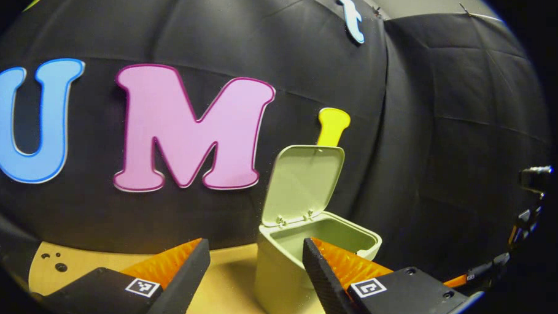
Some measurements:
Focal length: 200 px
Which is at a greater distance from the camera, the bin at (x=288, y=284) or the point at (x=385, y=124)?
point at (x=385, y=124)
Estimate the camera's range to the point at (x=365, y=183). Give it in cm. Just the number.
87.0
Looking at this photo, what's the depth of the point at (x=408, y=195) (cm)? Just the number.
78.8
